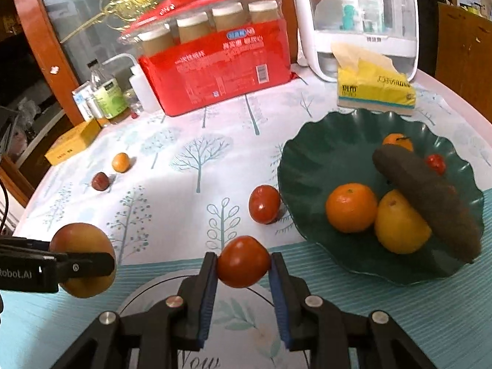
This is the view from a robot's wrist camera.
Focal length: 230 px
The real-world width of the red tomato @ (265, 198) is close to 29 mm.
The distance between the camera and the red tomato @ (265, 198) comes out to 205 mm.
